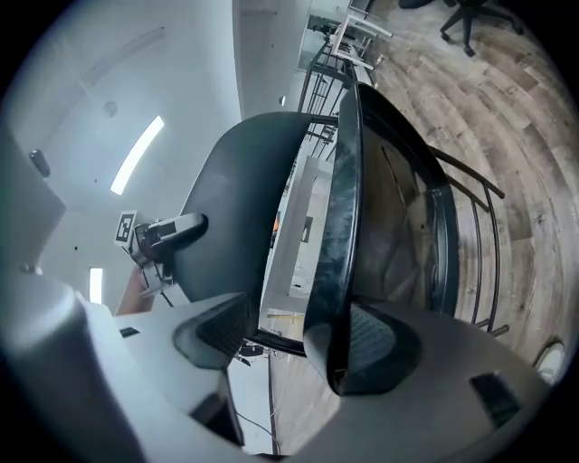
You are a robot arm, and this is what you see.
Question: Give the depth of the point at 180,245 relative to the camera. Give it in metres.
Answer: Approximately 0.178 m

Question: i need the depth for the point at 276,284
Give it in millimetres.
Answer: Approximately 383 mm

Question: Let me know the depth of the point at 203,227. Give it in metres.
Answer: Approximately 0.186 m

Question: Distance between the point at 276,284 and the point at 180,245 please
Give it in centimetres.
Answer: Approximately 28.1 cm

